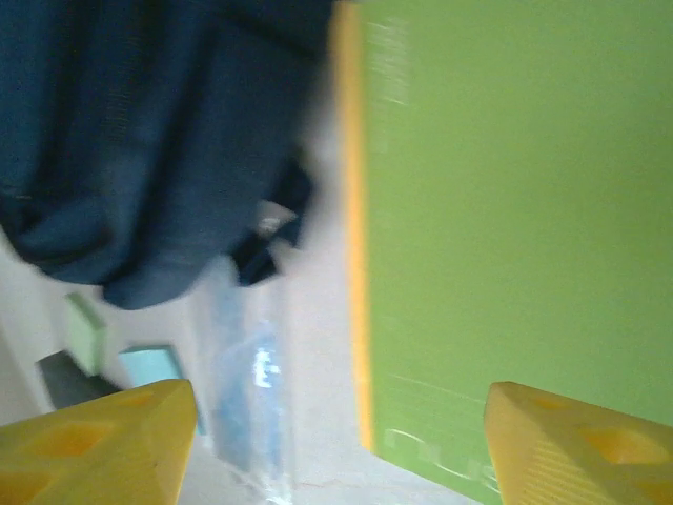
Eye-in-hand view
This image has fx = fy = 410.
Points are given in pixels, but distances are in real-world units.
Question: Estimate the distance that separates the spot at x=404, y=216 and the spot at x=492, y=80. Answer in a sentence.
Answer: It's about 2.3 in.

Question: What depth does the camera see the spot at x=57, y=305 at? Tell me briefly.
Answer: 17.2 in.

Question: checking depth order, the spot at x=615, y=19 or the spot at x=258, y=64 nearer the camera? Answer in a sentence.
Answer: The spot at x=615, y=19 is in front.

